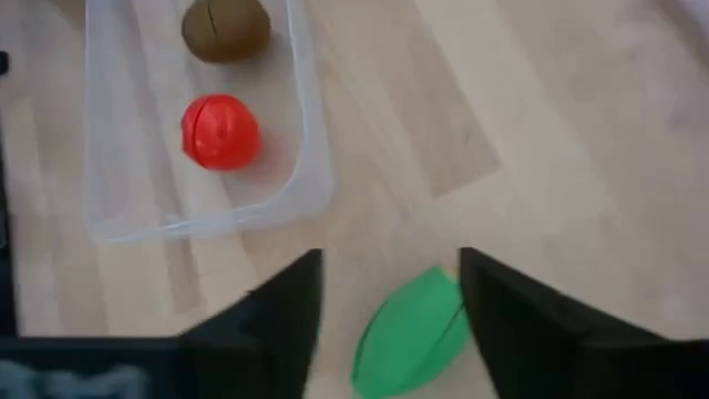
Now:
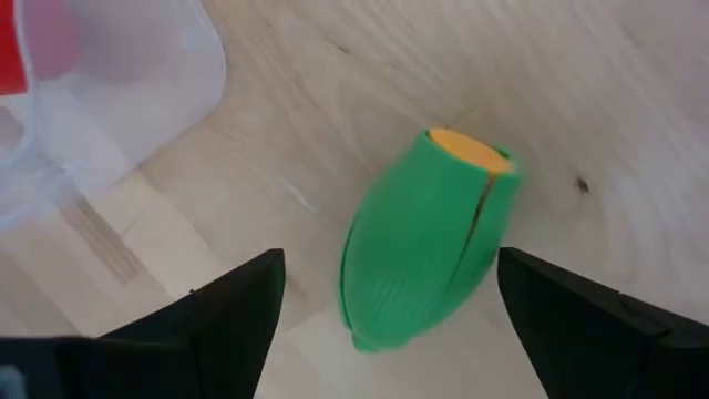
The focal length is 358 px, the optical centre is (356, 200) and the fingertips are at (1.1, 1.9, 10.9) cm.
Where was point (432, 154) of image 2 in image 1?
[438, 279]
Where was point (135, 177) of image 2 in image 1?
[235, 240]
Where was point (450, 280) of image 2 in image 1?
[431, 350]
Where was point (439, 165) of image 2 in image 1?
[440, 284]
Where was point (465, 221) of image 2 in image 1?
[449, 316]
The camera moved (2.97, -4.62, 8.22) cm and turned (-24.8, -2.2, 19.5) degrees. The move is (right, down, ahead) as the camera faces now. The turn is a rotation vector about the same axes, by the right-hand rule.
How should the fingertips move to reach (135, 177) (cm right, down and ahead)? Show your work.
Same point in image 1: (235, 240)
Lens distortion: small
Without the rotation = (235, 240) rotated by (24.8, 2.2, -19.5) degrees = (241, 122)
Shift in x = 241 - 135 = 106 px
Pixels from centre = 241 - 356 = -115 px
Depth = (focal length * move right - pixels from centre * move ahead) / shift = (358 * 2.97 - (-115) * 8.22) / 106 = (1063.26 - (-945.3)) / 106 = 2008.56 / 106 = 18.9 cm
Right of the camera = (x - centre x) * depth / focal length = (135 - 356) * 18.9 / 358 = -11.7 cm
Down from the camera = (y - centre y) * depth / focal length = (177 - 200) * 18.9 / 358 = -1.2 cm
Offset = (right, down, depth) - fingertips = (-11.7, -1.2, 18.9) - (1.1, 1.9, 10.9) = (-12.8, -3.1, 8.0) cm
Would the fingertips close on that exact spot? no
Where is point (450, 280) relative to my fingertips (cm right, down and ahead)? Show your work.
Same point in image 1: (431, 350)
Lens distortion: small
Without the rotation = (431, 350) rotated by (24.8, 2.2, -19.5) degrees = (458, 157)
Shift in y = 157 - 280 = -123 px
Pixels from centre = 157 - 200 = -43 px
Depth = (focal length * move down - pixels from centre * move ahead) / shift = (358 * (-4.62) - (-43) * 8.22) / (-123) = (-1653.96 - (-353.46)) / (-123) = -1300.5 / (-123) = 10.6 cm
Right of the camera = (x - centre x) * depth / focal length = (450 - 356) * 10.6 / 358 = 2.8 cm
Down from the camera = (y - centre y) * depth / focal length = (280 - 200) * 10.6 / 358 = 2.4 cm
Offset = (right, down, depth) - fingertips = (2.8, 2.4, 10.6) - (1.1, 1.9, 10.9) = (1.7, 0.5, -0.3) cm
Would the fingertips close on that exact spot? yes
